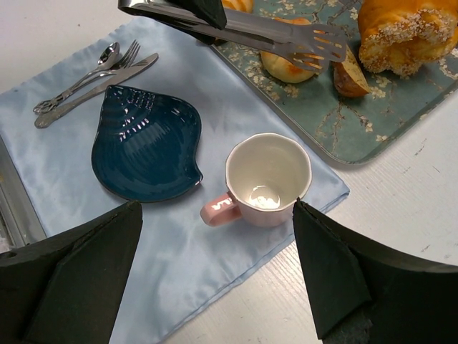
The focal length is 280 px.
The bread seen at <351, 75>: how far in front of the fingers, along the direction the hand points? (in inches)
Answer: Around 10.3 in to go.
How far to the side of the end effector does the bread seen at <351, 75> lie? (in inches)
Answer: For the bread seen at <351, 75>: 6.6 in right.
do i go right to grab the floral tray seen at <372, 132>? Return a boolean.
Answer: True
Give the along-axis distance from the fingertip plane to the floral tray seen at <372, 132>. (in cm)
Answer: The floral tray seen at <372, 132> is 21.7 cm ahead.
